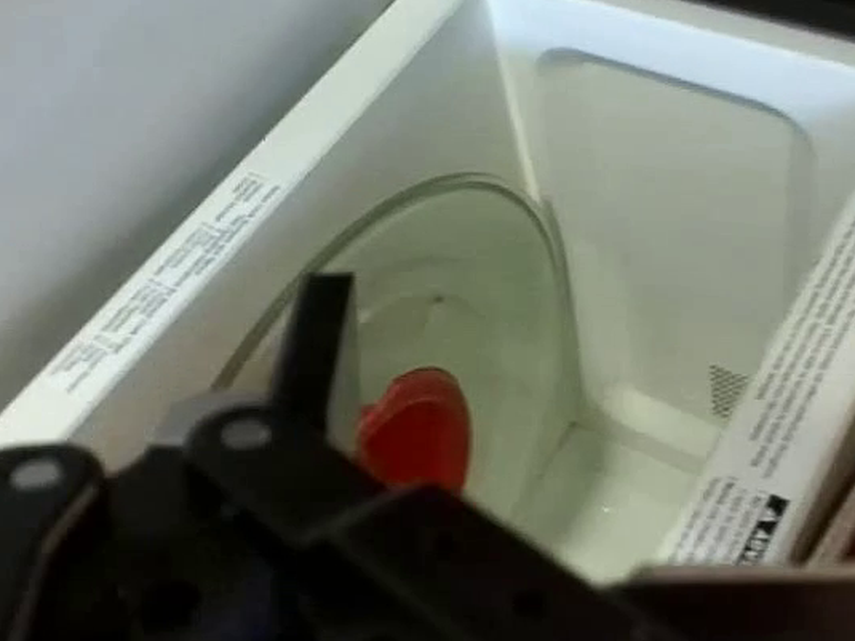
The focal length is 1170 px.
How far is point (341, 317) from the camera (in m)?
0.140
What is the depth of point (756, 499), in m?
0.370
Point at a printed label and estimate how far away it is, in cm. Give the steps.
Location: (184, 262)
Endpoints: (63, 390), (266, 177)
Apparent size = √((266 − 63)² + (390 − 177)²) = 294 px
True size ≈ 11.9 cm
Distance from the camera = focal length × true size ÷ apparent size = 1170 × 11.9 ÷ 294 = 47.4 cm
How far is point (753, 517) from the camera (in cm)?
36.6
